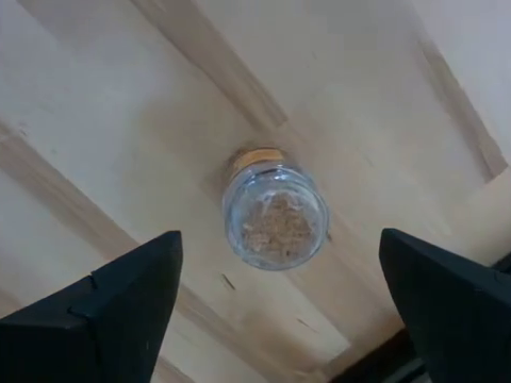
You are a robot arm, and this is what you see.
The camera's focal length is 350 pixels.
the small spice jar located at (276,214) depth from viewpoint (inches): 4.7
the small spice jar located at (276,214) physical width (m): 0.038
